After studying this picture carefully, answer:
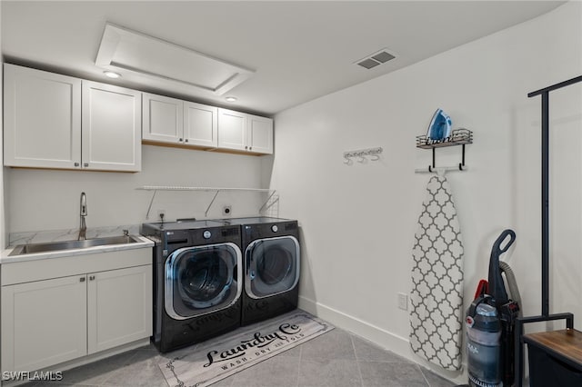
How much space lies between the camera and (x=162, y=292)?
2.38m

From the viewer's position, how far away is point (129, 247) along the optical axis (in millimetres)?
2357

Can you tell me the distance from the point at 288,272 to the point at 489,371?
1.94m

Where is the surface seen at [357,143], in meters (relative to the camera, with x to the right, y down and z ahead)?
(0.63, -0.48, 2.76)

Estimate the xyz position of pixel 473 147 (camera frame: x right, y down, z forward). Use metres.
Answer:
(1.25, -0.31, 2.00)

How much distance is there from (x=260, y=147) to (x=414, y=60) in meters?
1.93

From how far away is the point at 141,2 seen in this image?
1574mm

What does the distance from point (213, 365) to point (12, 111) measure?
242 centimetres

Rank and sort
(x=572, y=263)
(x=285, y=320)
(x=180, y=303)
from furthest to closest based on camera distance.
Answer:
(x=285, y=320) > (x=180, y=303) > (x=572, y=263)

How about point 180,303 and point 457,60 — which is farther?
point 180,303

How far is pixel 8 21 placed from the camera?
175 cm

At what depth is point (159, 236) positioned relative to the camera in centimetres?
247

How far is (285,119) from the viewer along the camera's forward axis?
11.7 feet

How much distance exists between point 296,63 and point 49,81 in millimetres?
1947

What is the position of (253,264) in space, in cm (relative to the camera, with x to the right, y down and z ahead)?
(-38, 71, 292)

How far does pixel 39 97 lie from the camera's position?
2.25 m

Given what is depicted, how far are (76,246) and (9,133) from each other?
39.4 inches

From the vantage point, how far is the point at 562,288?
1.62 meters

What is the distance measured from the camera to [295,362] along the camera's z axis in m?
2.30

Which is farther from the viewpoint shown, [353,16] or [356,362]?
[356,362]

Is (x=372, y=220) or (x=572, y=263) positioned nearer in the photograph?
(x=572, y=263)

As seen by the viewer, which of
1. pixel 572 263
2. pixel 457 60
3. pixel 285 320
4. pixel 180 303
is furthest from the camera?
pixel 285 320

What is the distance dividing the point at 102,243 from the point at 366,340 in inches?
101
